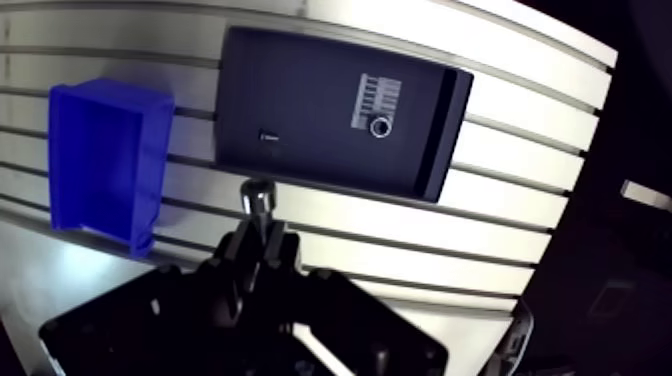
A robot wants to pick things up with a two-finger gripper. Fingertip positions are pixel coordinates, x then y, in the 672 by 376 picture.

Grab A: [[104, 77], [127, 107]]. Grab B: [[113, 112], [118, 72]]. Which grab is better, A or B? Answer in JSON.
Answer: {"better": "B", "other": "off_balance"}

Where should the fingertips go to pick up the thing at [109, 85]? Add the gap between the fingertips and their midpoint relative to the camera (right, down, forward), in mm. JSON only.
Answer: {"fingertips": [[129, 165], [173, 172]], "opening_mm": 46, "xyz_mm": [-163, -27, 318]}

